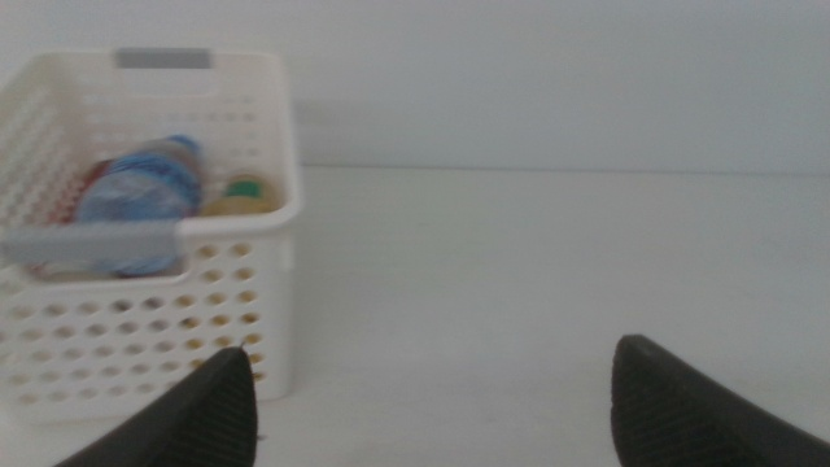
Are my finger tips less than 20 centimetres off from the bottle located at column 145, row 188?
no
